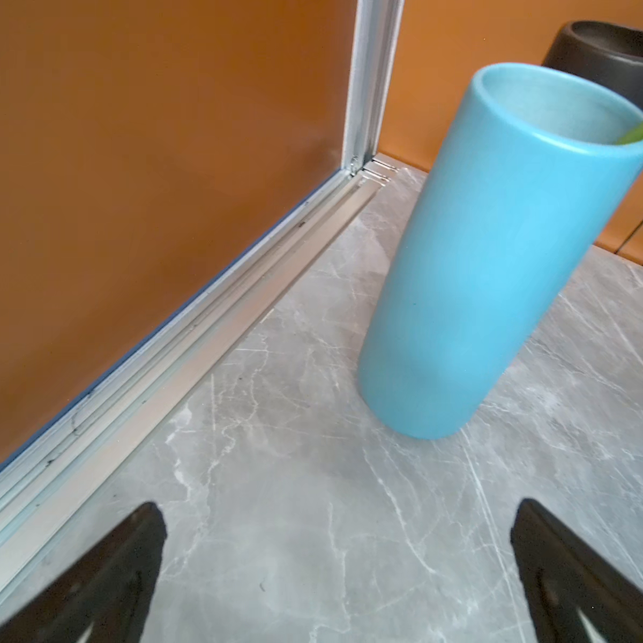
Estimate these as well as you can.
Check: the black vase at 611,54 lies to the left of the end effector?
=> No.
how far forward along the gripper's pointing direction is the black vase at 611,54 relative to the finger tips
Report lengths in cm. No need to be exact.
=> Looks like 17 cm.
